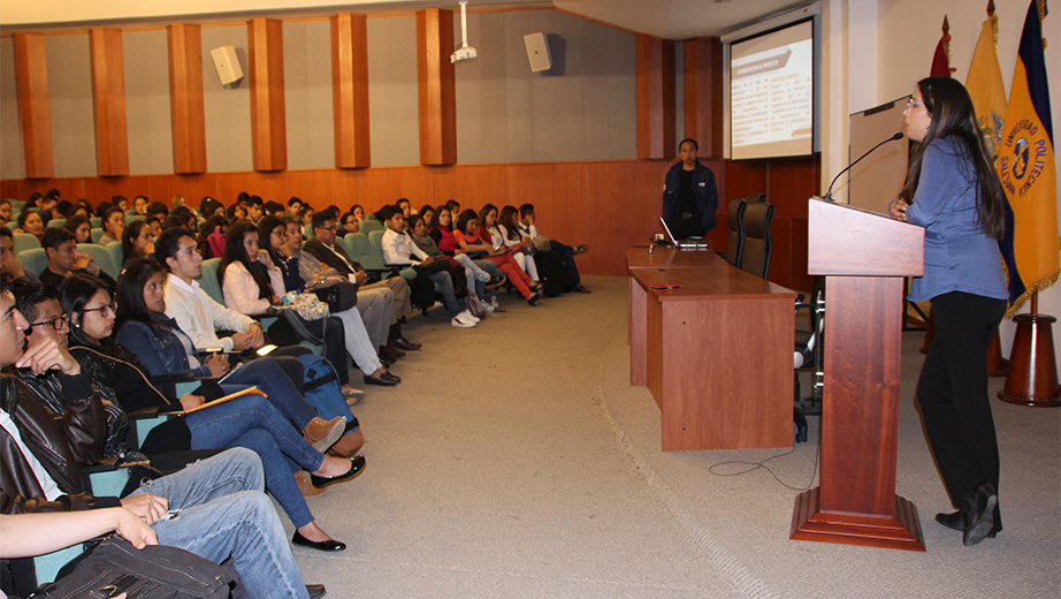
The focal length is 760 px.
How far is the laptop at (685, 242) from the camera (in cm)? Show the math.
Edge pixels: (659, 221), (708, 245)
Actual span ≈ 41.4 cm
Apparent span = sqrt((708 - 659)^2 + (245 - 221)^2) = 55 px
Depth = focal length * actual span / apparent span = 760 * 41.4 / 55 = 572.1 cm
